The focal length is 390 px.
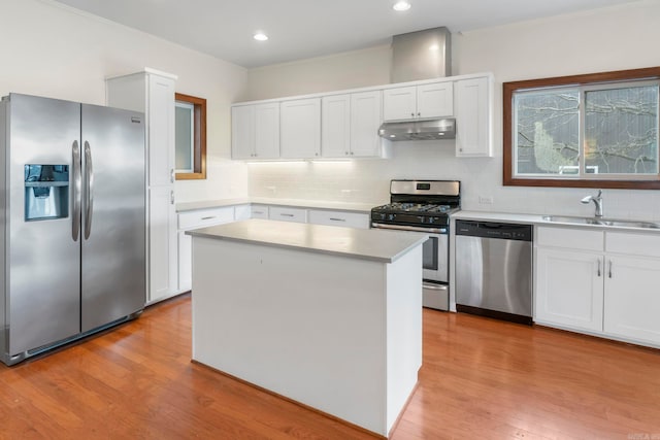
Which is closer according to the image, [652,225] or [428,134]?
[652,225]

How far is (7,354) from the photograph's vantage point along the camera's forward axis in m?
2.68

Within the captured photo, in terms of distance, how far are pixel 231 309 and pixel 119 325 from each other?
1566 mm

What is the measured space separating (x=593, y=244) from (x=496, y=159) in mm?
1288

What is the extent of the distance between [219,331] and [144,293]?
4.60ft

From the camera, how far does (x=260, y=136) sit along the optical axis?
16.9 feet

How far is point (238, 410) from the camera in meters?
2.19

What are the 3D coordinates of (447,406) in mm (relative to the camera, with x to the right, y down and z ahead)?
(663, 1057, 2234)

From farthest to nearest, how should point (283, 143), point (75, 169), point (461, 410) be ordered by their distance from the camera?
point (283, 143), point (75, 169), point (461, 410)

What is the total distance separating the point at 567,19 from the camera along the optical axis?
363 cm

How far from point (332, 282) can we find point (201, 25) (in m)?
3.22

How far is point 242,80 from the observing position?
18.2 feet

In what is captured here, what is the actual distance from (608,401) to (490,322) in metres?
1.30

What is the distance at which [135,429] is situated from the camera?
203 cm

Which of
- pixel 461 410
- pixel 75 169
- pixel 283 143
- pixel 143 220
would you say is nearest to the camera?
pixel 461 410

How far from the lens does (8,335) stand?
8.70 feet

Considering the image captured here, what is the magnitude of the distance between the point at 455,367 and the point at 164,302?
292 centimetres

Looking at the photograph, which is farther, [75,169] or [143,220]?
[143,220]

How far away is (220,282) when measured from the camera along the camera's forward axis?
2553 mm

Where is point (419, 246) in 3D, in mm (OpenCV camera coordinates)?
(546, 164, 2416)

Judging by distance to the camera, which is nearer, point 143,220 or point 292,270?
point 292,270

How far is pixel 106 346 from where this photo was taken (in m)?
3.01

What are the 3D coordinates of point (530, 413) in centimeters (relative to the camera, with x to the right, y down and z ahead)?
(110, 106, 216)
